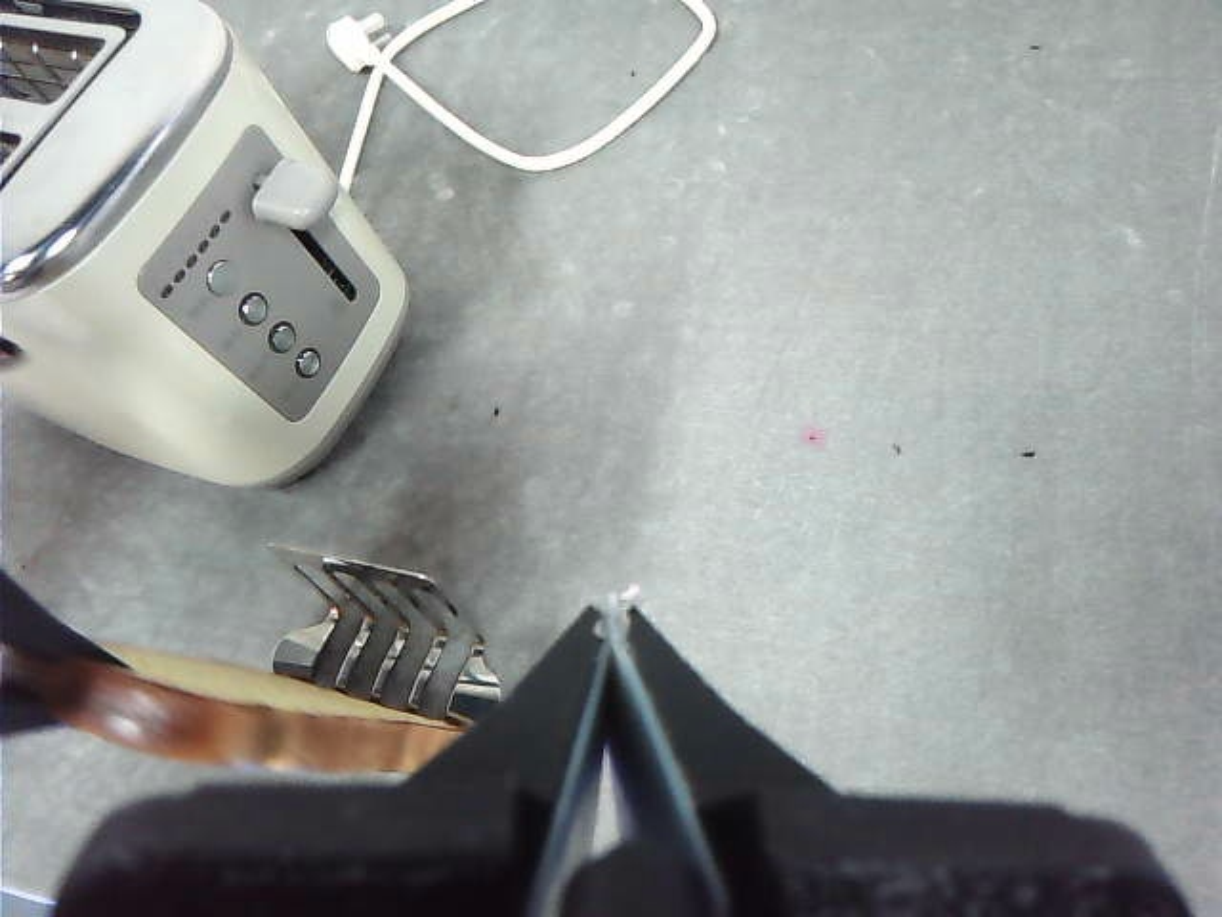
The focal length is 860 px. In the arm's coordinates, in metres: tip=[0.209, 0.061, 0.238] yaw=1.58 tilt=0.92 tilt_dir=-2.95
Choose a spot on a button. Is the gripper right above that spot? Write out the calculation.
Button: pixel (254, 308)
Going straight down, the gripper lands at: (759, 820)
Gap right in the picture ≈ -0.186 m
Gap up in the picture ≈ 0.188 m
Picture right, in the arm's axes = (cos(yaw), sin(yaw)) = (cos(1.58), sin(1.58)) = (-0.009, 1.000)
Picture up, in the arm's axes = (-sin(yaw), cos(yaw)) = (-1.000, -0.009)
Move = gap right × picture right + gap up × picture up = -0.186 × (-0.009, 1.000) + 0.188 × (-1.000, -0.009) = (-0.186, -0.188) m
Goal = tip + move = (0.209, 0.061) + (-0.186, -0.188) = (0.023, -0.127) m
Length of the move = √((-0.186)² + (-0.188)²) = 0.264 m
Lined up (within 0.02 m)? 0.264 ≥ 0.02, so no
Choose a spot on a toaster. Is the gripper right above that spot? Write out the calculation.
Toaster: pixel (115, 251)
Going straight down, the gripper lands at: (759, 820)
Gap right in the picture ≈ -0.195 m
Gap up in the picture ≈ 0.166 m
Picture right, in the arm's axes = (cos(yaw), sin(yaw)) = (cos(1.58), sin(1.58)) = (-0.009, 1.000)
Picture up, in the arm's axes = (-sin(yaw), cos(yaw)) = (-1.000, -0.009)
Move = gap right × picture right + gap up × picture up = -0.195 × (-0.009, 1.000) + 0.166 × (-1.000, -0.009) = (-0.164, -0.196) m
Goal = tip + move = (0.209, 0.061) + (-0.164, -0.196) = (0.045, -0.135) m
Length of the move = √((-0.164)² + (-0.196)²) = 0.256 m
Lined up (within 0.02 m)? 0.256 ≥ 0.02, so no
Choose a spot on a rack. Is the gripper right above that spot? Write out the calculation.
Rack: pixel (384, 640)
Going straight down, the gripper lands at: (759, 820)
Gap right in the picture ≈ -0.164 m
Gap up in the picture ≈ 0.079 m
Picture right, in the arm's axes = (cos(yaw), sin(yaw)) = (cos(1.58), sin(1.58)) = (-0.009, 1.000)
Picture up, in the arm's axes = (-sin(yaw), cos(yaw)) = (-1.000, -0.009)
Move = gap right × picture right + gap up × picture up = -0.164 × (-0.009, 1.000) + 0.079 × (-1.000, -0.009) = (-0.078, -0.165) m
Goal = tip + move = (0.209, 0.061) + (-0.078, -0.165) = (0.131, -0.104) m
Length of the move = √((-0.078)² + (-0.165)²) = 0.183 m
Lined up (within 0.02 m)? 0.183 ≥ 0.02, so no
